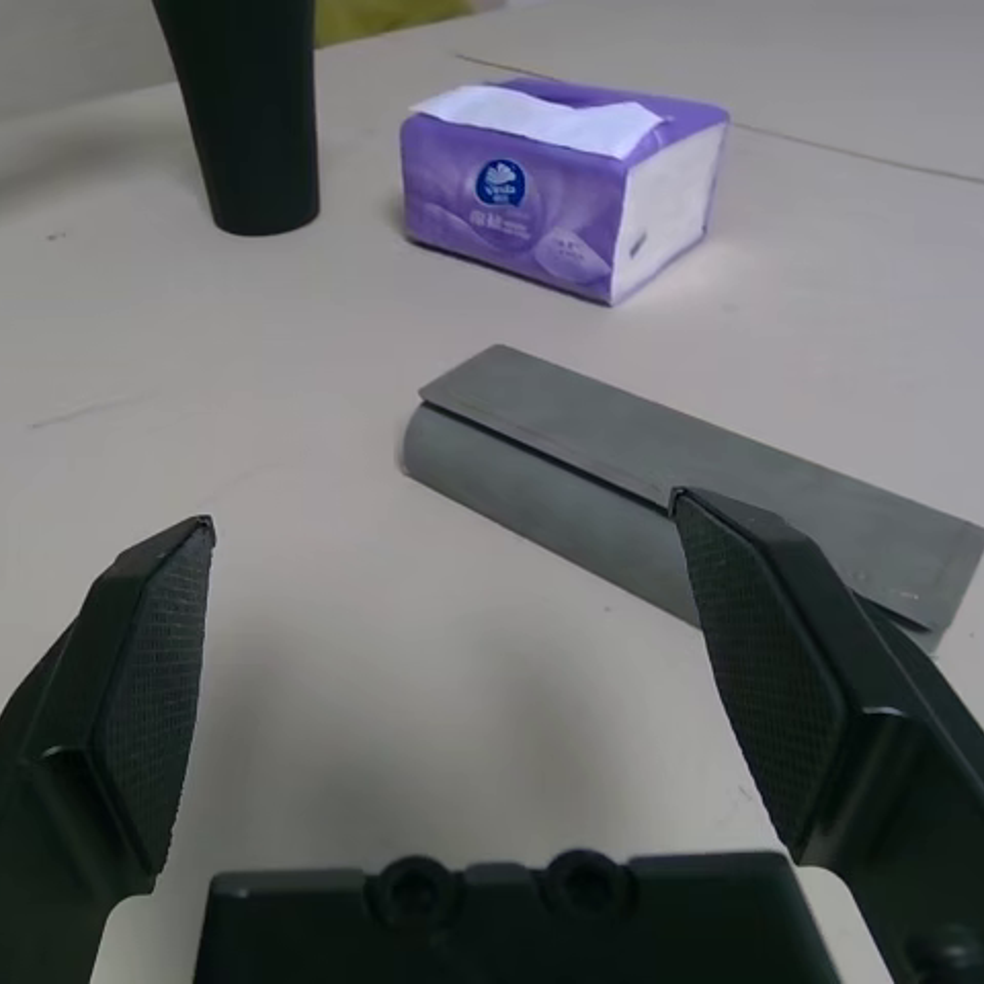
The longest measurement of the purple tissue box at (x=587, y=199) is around 14.7 cm.
